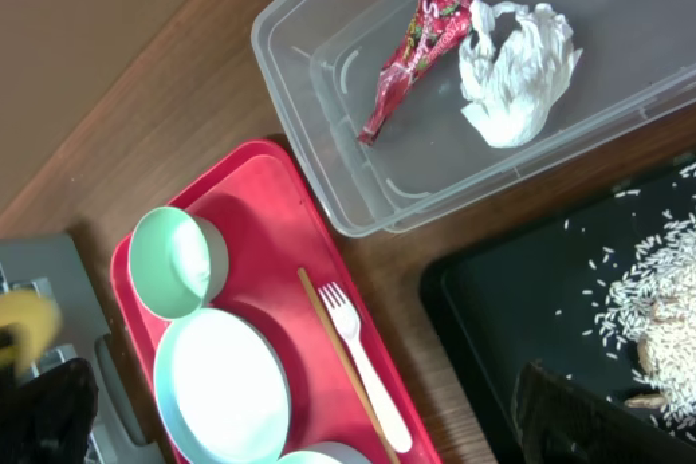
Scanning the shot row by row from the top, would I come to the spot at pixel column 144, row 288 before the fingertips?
yes

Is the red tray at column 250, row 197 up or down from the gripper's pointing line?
down

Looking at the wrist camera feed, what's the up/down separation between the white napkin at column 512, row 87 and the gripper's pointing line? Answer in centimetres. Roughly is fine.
up: 3 centimetres

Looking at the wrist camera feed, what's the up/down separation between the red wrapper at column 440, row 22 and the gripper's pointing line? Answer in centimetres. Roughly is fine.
up: 7 centimetres

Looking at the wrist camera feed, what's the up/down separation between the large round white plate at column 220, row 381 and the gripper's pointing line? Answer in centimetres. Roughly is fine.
down: 29 centimetres

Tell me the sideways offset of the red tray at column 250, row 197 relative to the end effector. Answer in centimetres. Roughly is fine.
left: 6 centimetres

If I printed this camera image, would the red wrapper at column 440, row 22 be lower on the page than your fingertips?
no

